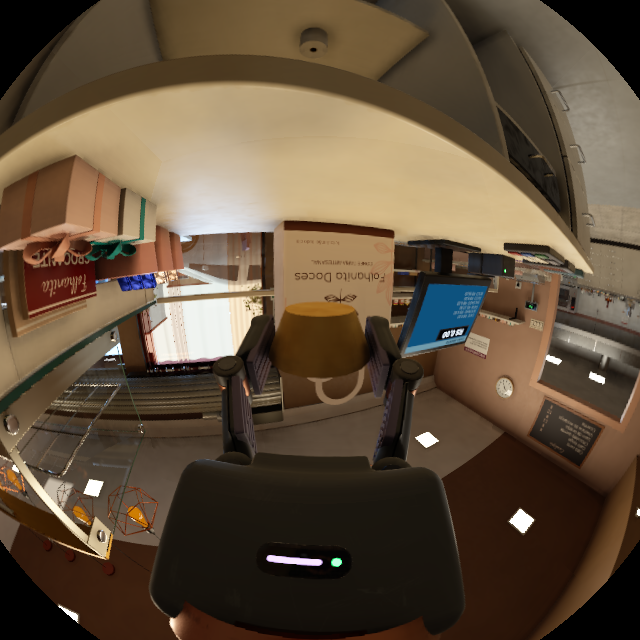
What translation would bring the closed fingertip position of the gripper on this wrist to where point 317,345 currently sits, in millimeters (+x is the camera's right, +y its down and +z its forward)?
(-1, -2, -31)

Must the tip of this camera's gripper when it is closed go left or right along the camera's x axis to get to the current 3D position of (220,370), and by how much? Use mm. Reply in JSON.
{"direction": "left", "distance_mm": 44}

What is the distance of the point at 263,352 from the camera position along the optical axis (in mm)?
121

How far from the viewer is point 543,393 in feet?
5.834

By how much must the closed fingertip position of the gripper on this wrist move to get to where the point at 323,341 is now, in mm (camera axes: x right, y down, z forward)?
(2, -4, -31)

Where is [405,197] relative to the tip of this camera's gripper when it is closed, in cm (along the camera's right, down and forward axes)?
(10.0, -15.6, 9.8)

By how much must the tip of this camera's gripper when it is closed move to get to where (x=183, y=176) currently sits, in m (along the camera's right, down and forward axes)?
(-0.117, -0.137, 0.015)

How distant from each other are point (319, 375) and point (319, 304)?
49 mm

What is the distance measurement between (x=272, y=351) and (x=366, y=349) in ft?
0.161

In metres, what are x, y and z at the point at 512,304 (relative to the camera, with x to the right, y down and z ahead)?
(2.419, -0.195, 2.241)

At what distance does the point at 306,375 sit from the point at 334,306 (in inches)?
1.80

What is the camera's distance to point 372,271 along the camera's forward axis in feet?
1.631

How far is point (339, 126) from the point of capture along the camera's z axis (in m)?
0.101

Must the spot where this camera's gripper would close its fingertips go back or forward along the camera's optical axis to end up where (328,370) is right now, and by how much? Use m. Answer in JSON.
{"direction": "back", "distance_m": 0.032}

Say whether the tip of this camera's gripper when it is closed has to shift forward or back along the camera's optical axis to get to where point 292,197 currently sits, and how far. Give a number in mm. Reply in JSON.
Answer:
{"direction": "forward", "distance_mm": 122}

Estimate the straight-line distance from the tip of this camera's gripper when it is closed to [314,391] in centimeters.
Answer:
296.2

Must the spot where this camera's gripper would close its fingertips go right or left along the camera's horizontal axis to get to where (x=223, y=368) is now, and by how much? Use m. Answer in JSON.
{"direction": "left", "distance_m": 0.042}

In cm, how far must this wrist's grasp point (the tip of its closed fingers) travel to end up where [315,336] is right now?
3.1

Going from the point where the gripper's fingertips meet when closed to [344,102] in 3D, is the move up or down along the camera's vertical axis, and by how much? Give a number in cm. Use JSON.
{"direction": "up", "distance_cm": 11.8}

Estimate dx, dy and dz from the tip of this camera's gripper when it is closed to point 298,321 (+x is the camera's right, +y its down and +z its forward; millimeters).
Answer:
(-10, -13, -26)
